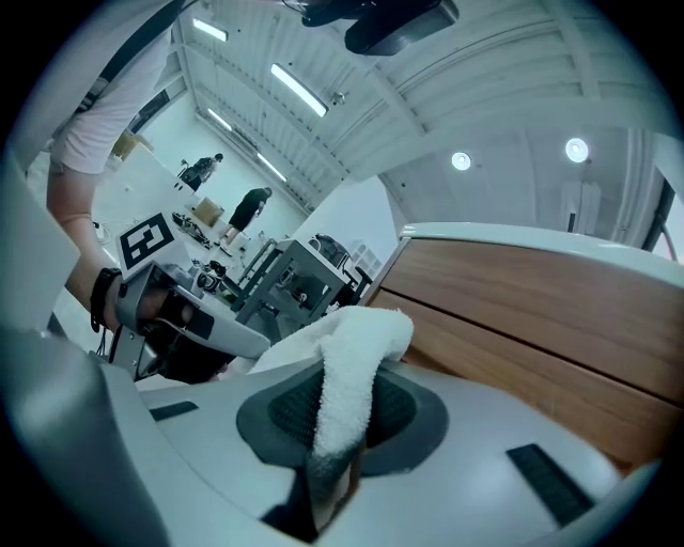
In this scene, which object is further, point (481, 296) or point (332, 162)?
point (332, 162)

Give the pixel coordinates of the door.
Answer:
(534, 311)

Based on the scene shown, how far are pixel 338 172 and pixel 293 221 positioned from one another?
2.995 metres

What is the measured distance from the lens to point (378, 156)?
234.7 cm

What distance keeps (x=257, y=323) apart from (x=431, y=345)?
3.836 ft

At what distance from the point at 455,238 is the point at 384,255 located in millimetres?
4698

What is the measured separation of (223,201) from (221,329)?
6.353 m

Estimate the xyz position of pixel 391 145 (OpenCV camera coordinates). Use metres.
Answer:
(0.714, -1.997, 2.059)

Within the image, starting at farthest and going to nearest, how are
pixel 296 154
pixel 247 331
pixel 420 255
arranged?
pixel 296 154 → pixel 420 255 → pixel 247 331

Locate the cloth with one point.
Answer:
(352,369)

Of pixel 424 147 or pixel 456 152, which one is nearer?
pixel 424 147

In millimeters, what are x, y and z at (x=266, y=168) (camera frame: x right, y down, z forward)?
(-2724, -3682, 4661)

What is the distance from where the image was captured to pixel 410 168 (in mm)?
5110

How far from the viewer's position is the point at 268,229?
5252mm

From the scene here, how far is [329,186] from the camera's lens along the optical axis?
4.290m

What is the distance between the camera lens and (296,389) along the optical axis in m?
0.068

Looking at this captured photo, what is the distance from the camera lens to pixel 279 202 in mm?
5293

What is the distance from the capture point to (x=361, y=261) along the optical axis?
4.247 meters

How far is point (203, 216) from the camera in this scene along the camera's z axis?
13.017 ft
